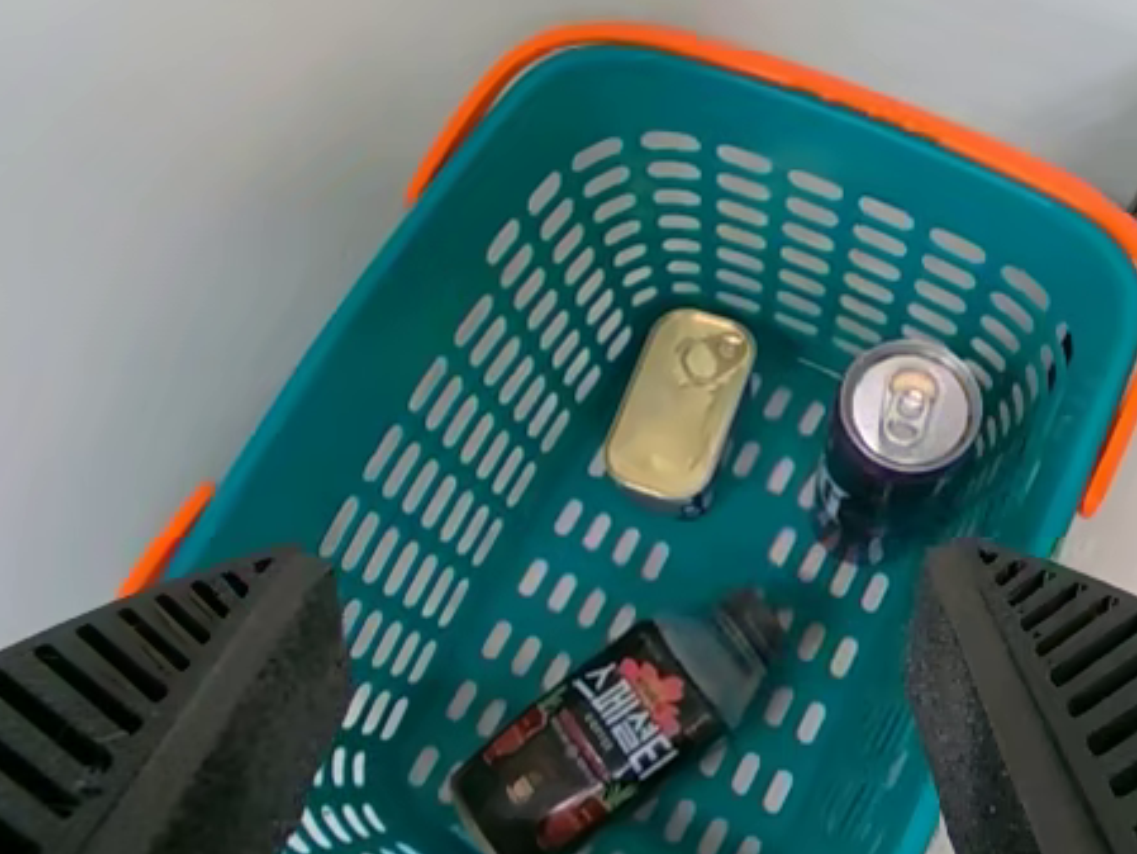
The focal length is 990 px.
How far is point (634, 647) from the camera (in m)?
0.446
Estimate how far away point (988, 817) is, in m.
0.090
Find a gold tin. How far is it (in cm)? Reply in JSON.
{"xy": [664, 444], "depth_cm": 49.2}
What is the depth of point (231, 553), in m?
0.337
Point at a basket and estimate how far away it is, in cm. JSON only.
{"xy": [631, 173], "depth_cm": 45.9}
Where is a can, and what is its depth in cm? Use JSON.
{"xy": [907, 419], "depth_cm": 38.1}
